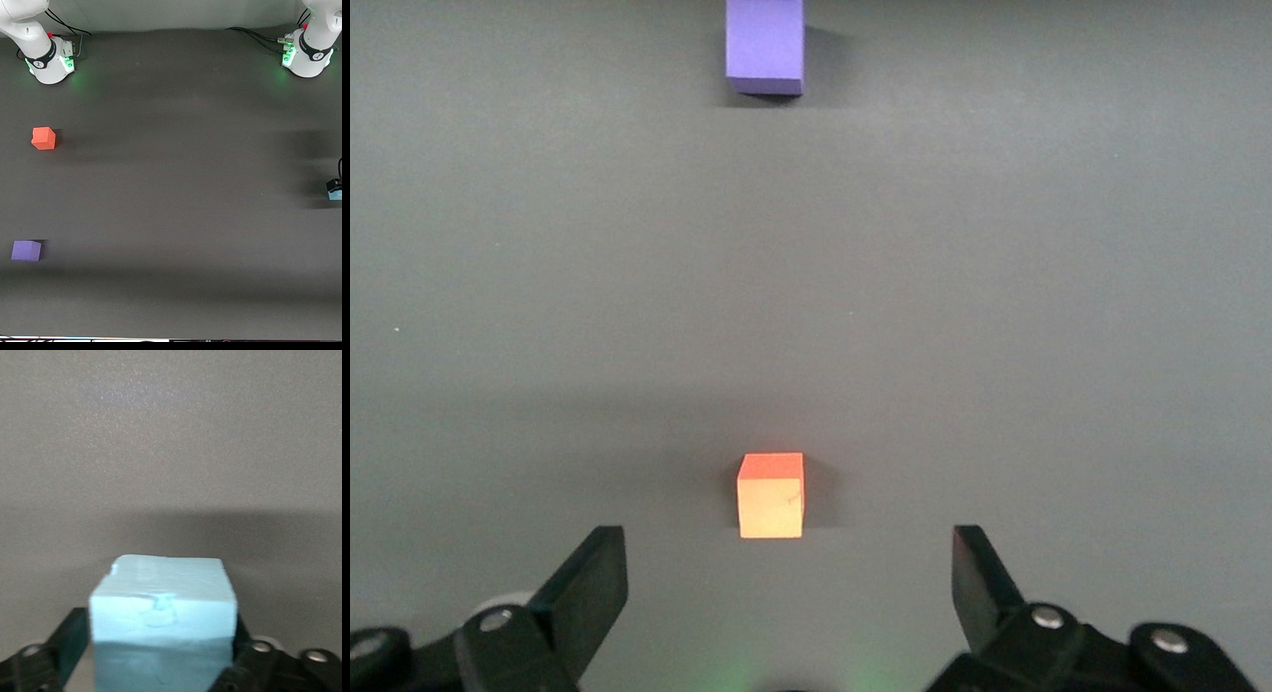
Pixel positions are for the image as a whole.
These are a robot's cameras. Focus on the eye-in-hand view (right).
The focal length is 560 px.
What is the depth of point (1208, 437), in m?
0.571
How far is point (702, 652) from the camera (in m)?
0.635
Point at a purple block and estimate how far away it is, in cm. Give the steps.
Location: (765, 45)
Edge pixels: (725, 48), (803, 48)
Size in pixels = 803 - 725 = 78 px
True size: about 6.4 cm
Distance from the camera = focal length * true size / size in pixels = 560 * 6.4 / 78 = 45.9 cm
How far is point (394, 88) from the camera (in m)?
0.513
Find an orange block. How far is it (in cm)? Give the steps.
Location: (771, 495)
Edge pixels: (770, 452), (770, 538)
Size in pixels = 538 - 452 = 86 px
True size: about 8.3 cm
Distance from the camera = focal length * true size / size in pixels = 560 * 8.3 / 86 = 54.0 cm
